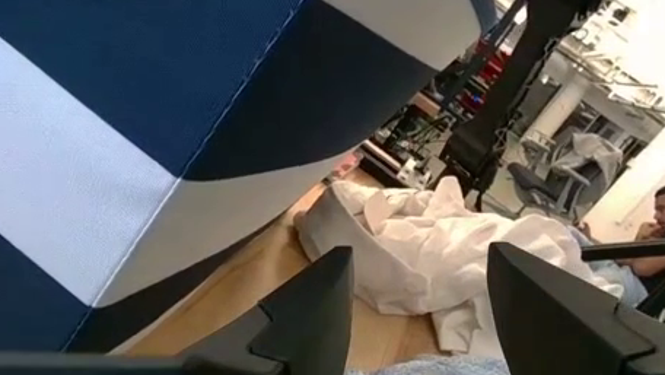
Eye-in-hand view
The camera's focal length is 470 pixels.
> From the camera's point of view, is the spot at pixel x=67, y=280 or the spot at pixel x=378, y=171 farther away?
The spot at pixel x=378, y=171.
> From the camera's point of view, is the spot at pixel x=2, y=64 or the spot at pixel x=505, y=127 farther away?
The spot at pixel x=505, y=127.
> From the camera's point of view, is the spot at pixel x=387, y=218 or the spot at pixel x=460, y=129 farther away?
The spot at pixel x=460, y=129.
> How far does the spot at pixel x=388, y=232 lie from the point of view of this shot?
19.7 in.
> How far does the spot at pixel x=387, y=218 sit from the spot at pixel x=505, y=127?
10.2 in.
